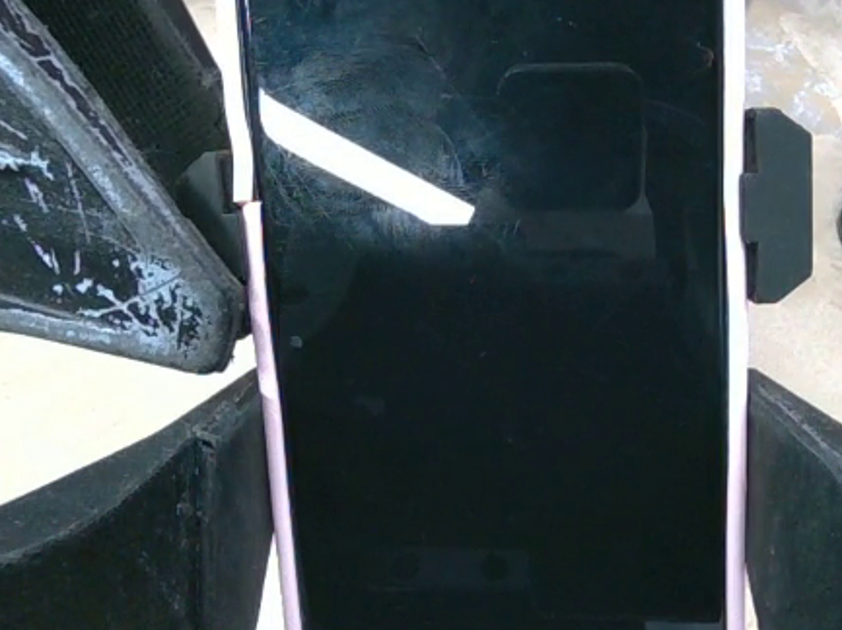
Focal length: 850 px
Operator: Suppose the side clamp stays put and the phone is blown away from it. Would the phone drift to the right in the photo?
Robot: no
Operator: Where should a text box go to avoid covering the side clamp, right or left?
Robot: left
